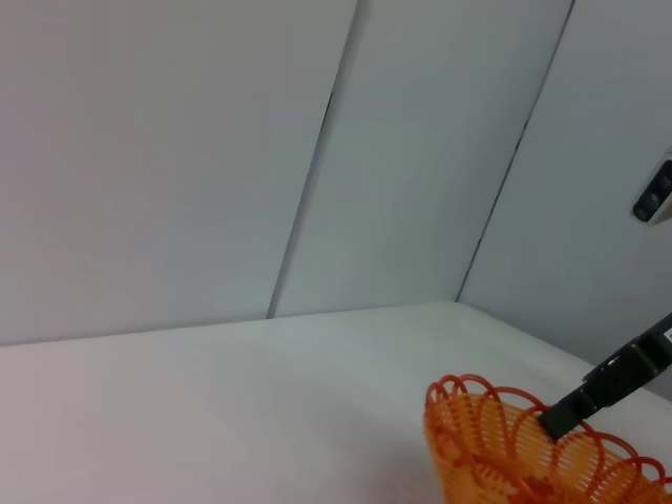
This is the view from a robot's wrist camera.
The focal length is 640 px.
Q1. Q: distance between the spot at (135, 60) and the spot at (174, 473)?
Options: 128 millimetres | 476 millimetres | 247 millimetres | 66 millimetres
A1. 247 millimetres

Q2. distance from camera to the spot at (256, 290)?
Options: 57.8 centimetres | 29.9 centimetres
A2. 57.8 centimetres

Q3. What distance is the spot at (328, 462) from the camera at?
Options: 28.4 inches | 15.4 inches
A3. 15.4 inches

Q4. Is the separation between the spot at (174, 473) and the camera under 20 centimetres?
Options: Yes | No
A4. No

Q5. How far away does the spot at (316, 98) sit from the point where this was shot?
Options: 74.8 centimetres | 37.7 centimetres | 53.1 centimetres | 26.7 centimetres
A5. 53.1 centimetres

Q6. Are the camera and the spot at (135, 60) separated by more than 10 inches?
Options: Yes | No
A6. Yes

